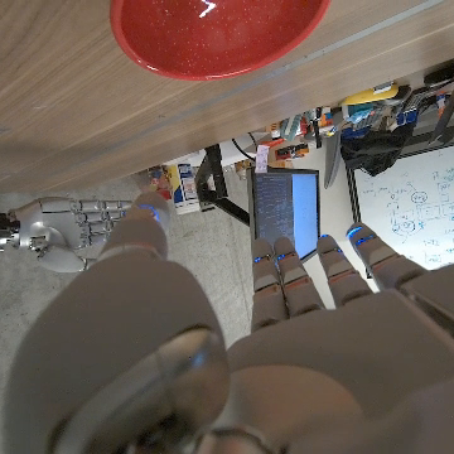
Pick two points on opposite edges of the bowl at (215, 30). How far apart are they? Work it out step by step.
Actual span: about 15.6 cm
Edge pixels: (116, 40), (302, 40)
Apparent span = 302 - 116 = 186 px
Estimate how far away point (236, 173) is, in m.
2.009
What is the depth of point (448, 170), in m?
1.818
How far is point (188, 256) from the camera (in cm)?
153.6
